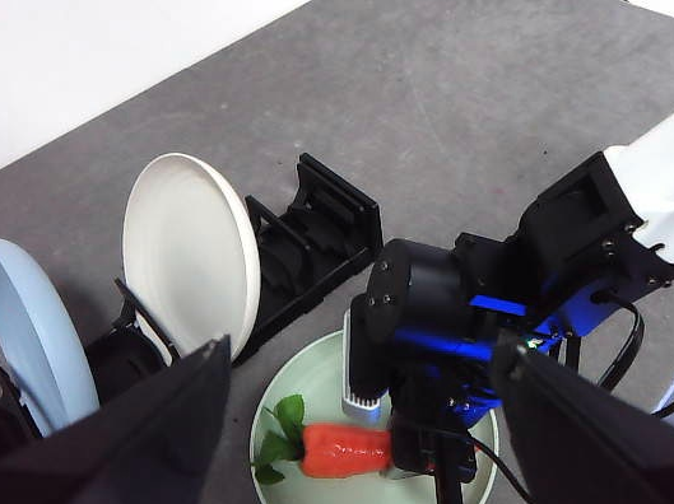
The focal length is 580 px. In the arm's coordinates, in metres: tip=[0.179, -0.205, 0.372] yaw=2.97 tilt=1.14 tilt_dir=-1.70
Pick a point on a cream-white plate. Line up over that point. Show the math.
Cream-white plate: at (191, 247)
Spot straight below the gripper: below the image
Error right in the image: about -0.185 m
Error up in the image: about 0.296 m
Image right, in the arm's axes = (cos(yaw), sin(yaw)) = (cos(2.97), sin(2.97)) = (-0.985, 0.171)
Image up, in the arm's axes = (-sin(yaw), cos(yaw)) = (-0.171, -0.985)
Move = error right * image right + error up * image up = -0.185 * (-0.985, 0.171) + 0.296 * (-0.171, -0.985) = (0.132, -0.323) m
Goal = tip + move = (0.179, -0.205) + (0.132, -0.323) = (0.311, -0.528) m
Distance to move = sqrt(0.132^2 + (-0.323)^2) = 0.349 m
Lined up already (within 0.02 m)? 0.349 >= 0.02, so no
